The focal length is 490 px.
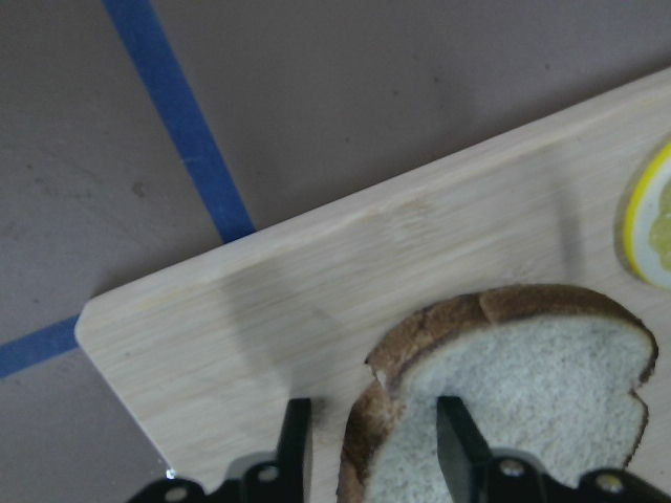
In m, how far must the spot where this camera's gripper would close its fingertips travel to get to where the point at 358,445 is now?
0.01

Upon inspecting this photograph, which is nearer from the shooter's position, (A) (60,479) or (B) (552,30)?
(B) (552,30)

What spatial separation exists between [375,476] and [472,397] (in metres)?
0.04

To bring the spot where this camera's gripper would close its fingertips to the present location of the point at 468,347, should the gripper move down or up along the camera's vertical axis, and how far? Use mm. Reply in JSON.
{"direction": "up", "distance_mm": 30}

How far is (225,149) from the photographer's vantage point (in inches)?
5.10

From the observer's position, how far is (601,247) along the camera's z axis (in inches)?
5.86

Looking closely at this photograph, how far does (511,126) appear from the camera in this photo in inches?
5.64

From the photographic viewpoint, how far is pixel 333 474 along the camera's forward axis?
0.17 meters

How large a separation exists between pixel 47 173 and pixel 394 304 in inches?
3.89

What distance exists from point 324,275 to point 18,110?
0.09m

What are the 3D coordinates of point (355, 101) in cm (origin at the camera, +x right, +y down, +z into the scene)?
(0.5, -4.1, 13.1)

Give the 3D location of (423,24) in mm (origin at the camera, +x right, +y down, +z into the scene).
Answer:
(22, -59, 127)

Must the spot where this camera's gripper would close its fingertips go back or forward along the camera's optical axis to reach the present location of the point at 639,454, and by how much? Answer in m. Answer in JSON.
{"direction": "forward", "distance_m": 0.039}

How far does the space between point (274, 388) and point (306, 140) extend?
0.07 meters

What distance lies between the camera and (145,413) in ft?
0.46

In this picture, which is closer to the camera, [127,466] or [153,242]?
[153,242]

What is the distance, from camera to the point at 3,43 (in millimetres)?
110

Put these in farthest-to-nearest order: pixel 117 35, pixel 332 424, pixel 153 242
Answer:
pixel 332 424 > pixel 153 242 > pixel 117 35

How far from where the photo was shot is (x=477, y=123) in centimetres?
14.1

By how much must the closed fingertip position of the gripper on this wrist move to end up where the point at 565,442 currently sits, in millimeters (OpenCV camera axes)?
(65, 7, 4)

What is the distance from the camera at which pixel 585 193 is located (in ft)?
0.46

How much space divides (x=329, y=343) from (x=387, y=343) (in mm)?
17

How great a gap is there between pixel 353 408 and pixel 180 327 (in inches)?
2.37

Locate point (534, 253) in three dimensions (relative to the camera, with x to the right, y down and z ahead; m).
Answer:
(0.058, 0.000, 0.145)

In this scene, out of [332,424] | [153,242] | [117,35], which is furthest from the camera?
[332,424]

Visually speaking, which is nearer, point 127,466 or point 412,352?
point 412,352

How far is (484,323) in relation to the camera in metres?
0.14
